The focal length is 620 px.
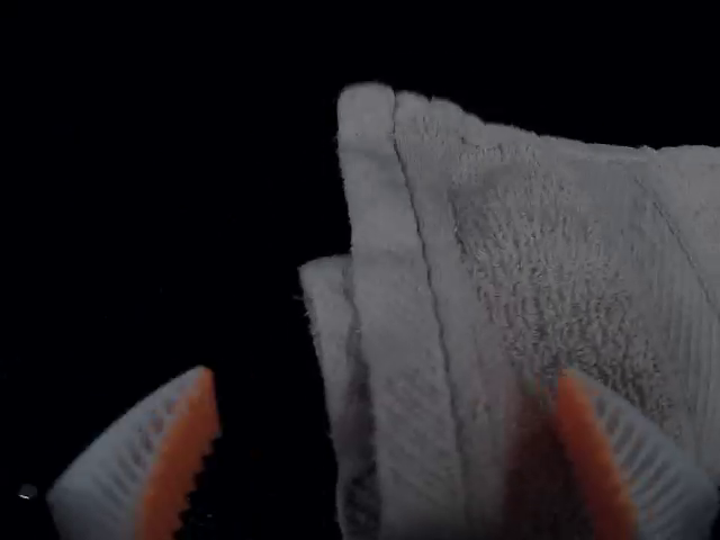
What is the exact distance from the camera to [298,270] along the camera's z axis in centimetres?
16.2
